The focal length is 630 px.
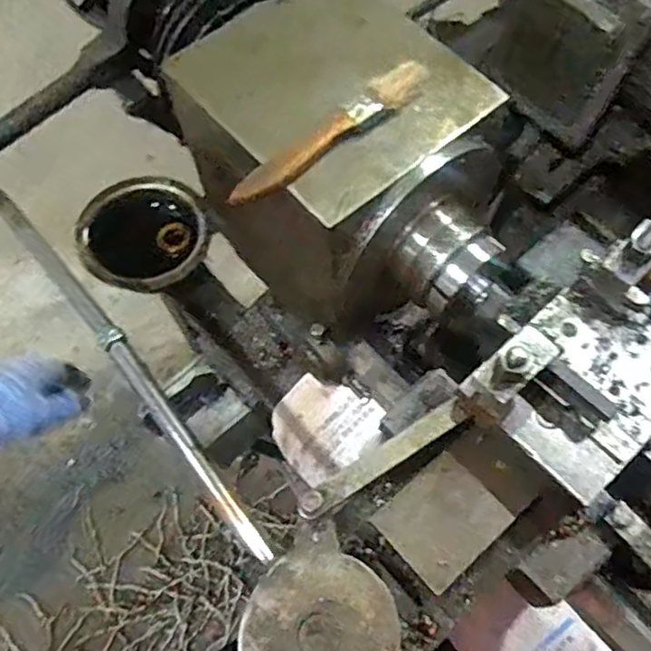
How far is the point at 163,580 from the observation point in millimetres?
1237

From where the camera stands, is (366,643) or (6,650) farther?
(6,650)

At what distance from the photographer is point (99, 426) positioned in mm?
1375

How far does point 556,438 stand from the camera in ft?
1.322

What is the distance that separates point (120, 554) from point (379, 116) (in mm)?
1135

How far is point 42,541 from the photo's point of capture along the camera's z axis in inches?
50.74

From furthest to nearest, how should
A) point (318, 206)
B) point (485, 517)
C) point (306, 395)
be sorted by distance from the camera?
point (306, 395), point (485, 517), point (318, 206)

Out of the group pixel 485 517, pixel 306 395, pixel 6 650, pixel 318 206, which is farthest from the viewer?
pixel 6 650

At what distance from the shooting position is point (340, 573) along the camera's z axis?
0.400 metres

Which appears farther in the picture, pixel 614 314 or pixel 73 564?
pixel 73 564

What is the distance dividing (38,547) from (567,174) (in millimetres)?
1206

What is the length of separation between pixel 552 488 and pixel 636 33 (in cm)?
36.8

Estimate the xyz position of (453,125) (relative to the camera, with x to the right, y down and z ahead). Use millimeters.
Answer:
(81, -126, 396)

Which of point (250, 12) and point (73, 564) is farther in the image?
point (73, 564)

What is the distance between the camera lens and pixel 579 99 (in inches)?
21.82

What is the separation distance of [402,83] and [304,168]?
0.277ft

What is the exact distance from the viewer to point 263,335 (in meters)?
0.664

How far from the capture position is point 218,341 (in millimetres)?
687

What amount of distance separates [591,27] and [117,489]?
47.15 inches

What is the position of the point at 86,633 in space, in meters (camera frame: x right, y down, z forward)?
(-0.450, 0.583, 1.197)

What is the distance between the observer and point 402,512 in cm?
42.5

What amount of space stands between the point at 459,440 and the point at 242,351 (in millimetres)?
294

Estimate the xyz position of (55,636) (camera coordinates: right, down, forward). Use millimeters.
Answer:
(-507, 587, 1200)
